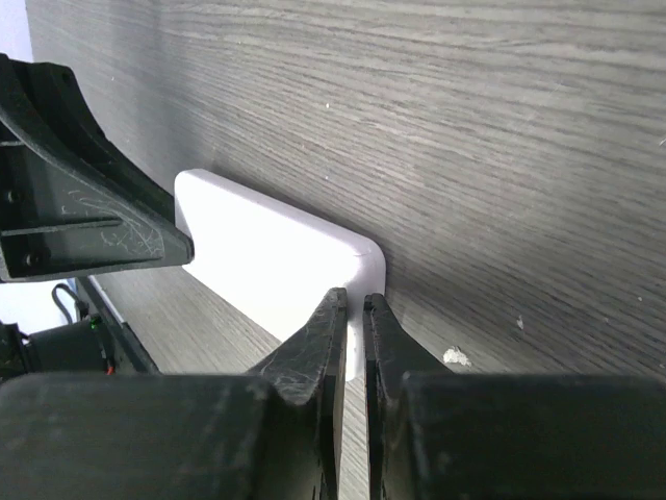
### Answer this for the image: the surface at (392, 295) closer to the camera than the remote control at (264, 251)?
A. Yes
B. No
A

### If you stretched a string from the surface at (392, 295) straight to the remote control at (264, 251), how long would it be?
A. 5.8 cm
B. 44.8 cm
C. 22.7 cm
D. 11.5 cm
A

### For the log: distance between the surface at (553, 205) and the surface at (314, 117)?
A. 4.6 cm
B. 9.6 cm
B

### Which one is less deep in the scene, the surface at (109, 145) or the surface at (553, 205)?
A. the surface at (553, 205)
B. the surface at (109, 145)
A

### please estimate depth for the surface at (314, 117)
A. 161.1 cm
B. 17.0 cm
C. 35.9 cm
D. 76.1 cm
B

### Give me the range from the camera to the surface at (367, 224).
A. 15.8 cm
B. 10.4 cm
A

